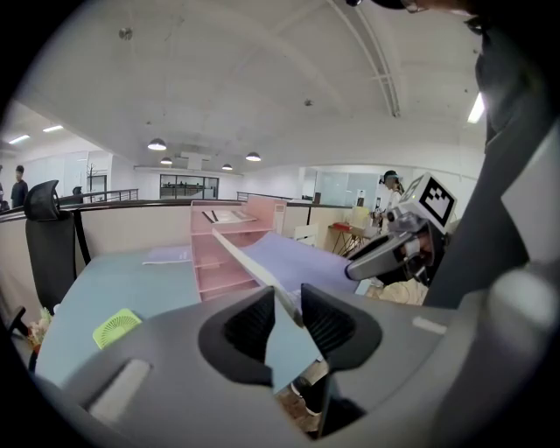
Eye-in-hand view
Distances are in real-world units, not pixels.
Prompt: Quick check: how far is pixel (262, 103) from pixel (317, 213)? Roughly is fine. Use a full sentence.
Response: Measured in 3D, the distance from pixel (262, 103) to pixel (317, 213) is 3.5 meters.

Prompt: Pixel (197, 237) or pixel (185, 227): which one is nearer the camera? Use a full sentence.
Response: Of pixel (197, 237) and pixel (185, 227), the shallower in depth is pixel (197, 237).

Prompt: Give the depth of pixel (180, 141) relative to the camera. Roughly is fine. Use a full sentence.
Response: Pixel (180, 141) has a depth from the camera of 4.1 meters.

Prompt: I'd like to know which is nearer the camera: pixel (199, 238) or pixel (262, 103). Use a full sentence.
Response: Looking at pixel (199, 238) and pixel (262, 103), what sits nearer the lens is pixel (199, 238).

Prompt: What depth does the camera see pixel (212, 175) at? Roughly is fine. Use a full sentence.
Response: Measured from the camera, pixel (212, 175) is 5.9 meters away.

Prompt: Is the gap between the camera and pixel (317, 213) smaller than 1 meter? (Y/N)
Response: N

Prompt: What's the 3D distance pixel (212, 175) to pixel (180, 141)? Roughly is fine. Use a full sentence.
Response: The estimated distance from pixel (180, 141) to pixel (212, 175) is 2.2 meters.

